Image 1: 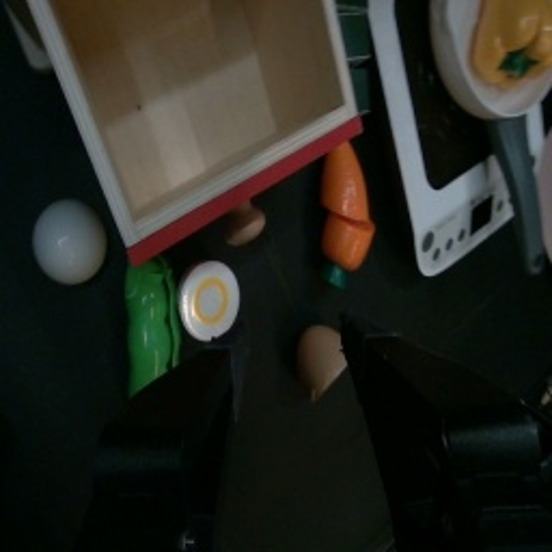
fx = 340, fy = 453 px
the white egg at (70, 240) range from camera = 0.197 m
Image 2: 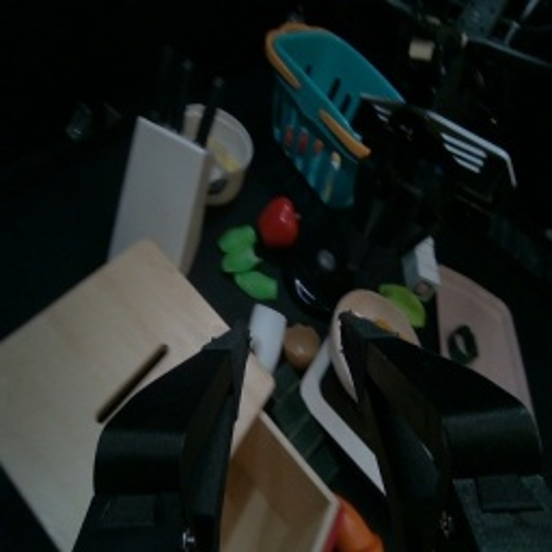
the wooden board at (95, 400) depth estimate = 0.212 m
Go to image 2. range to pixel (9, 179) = 0.403 m
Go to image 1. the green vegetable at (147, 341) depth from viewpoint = 0.211 m
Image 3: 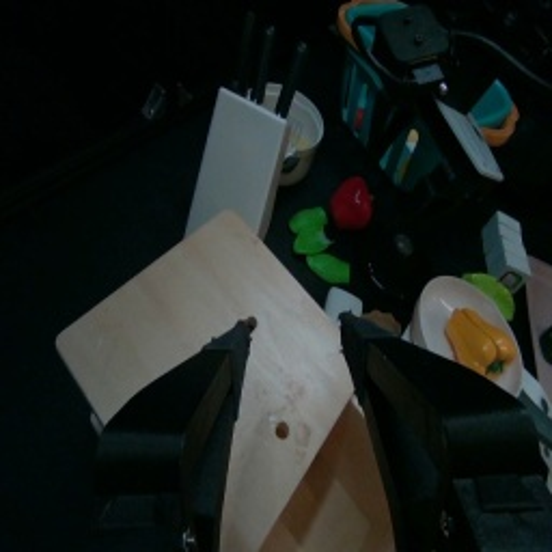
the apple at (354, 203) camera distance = 0.420 m
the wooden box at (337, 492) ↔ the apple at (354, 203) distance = 0.252 m
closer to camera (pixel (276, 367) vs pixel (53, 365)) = pixel (276, 367)
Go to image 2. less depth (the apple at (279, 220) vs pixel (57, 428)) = pixel (57, 428)
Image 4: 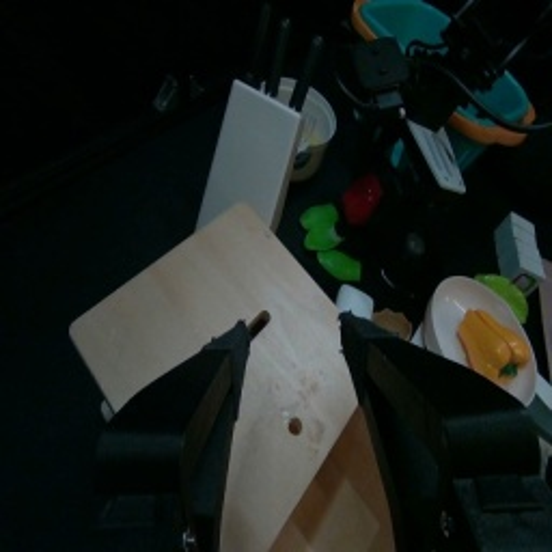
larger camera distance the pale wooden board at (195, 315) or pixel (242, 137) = pixel (242, 137)
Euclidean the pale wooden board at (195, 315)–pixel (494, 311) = 0.309 m
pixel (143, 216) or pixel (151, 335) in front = pixel (151, 335)
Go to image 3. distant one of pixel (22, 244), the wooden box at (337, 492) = pixel (22, 244)
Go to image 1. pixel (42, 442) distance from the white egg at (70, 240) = 0.112 m
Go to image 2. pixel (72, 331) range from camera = 0.227 m
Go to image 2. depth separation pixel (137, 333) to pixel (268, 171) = 0.318 m
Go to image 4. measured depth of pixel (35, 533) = 0.247 m
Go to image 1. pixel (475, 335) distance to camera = 0.364 m
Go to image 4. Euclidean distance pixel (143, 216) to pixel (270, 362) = 0.253 m
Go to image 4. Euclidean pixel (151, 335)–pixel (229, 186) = 0.165 m
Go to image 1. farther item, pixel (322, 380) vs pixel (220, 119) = pixel (322, 380)
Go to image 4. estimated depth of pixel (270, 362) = 0.213 m
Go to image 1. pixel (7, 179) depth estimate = 0.206 m
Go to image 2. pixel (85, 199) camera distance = 0.430 m
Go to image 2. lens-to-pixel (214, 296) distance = 0.416 m
